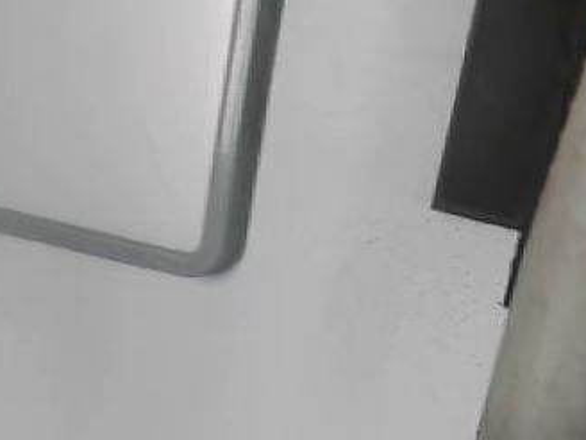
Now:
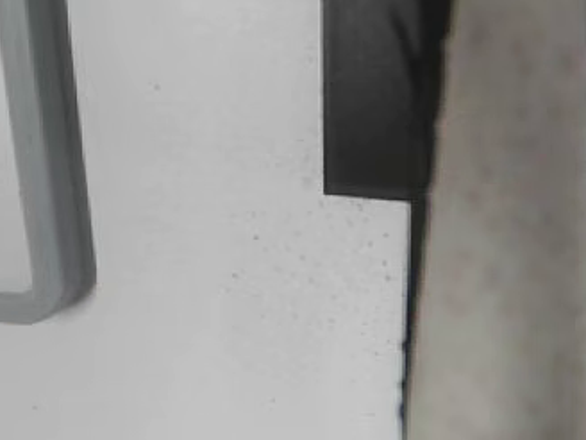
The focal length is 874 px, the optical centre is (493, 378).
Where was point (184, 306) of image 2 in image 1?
[305, 284]
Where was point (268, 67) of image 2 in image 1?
[410, 112]
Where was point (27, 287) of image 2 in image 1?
[194, 248]
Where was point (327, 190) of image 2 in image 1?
[435, 207]
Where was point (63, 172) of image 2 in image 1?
[242, 166]
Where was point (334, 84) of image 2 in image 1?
[457, 131]
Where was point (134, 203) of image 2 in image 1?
[288, 198]
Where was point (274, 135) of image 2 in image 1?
[403, 162]
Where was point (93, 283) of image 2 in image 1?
[241, 256]
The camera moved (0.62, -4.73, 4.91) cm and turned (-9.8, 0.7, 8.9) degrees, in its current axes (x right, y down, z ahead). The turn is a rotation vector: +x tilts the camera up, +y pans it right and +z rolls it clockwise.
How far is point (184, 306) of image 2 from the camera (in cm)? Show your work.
Match in image 1: (305, 284)
Lens distortion: small
Without the rotation = (305, 284) rotated by (9.8, -0.7, -8.9) degrees = (263, 161)
Disparity in y = 161 − 306 = -145 px
Pixels from centre = 161 − 378 = -217 px
Depth = (focal length × move down − pixels from centre × move ahead) ÷ disparity = (874 × (-4.73) − (-217) × 4.91) ÷ (-145) = (-4134.02 − (-1065.47)) ÷ (-145) = -3068.55 ÷ (-145) = 21.2 cm
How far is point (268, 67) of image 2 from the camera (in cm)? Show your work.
Match in image 1: (410, 112)
Lens distortion: small
Without the rotation = (410, 112) rotated by (9.8, -0.7, -8.9) degrees = (338, -43)
Disparity in y = -43 − 67 = -110 px
Pixels from centre = -43 − 378 = -421 px
Depth = (focal length × move down − pixels from centre × move ahead) ÷ disparity = (874 × (-4.73) − (-421) × 4.91) ÷ (-110) = (-4134.02 − (-2067.11)) ÷ (-110) = -2066.91 ÷ (-110) = 18.8 cm
